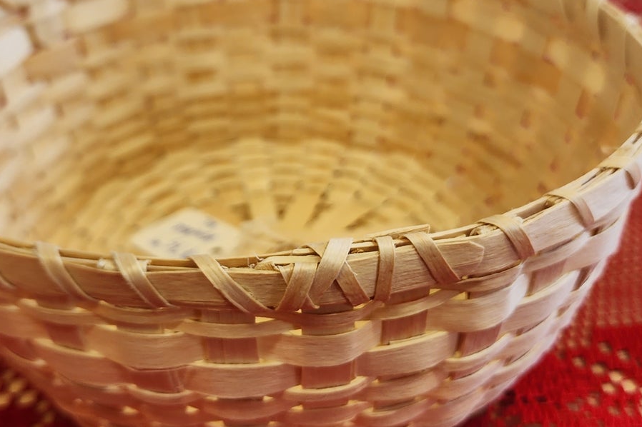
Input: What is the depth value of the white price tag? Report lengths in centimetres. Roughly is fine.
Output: ~35 centimetres
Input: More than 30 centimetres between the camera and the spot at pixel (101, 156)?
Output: Yes
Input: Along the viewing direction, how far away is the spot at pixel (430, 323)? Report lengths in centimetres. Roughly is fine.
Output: ~23 centimetres
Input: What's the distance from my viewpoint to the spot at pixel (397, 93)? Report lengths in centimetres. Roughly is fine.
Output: ~39 centimetres
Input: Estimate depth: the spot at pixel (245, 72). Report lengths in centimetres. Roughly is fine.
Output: ~40 centimetres
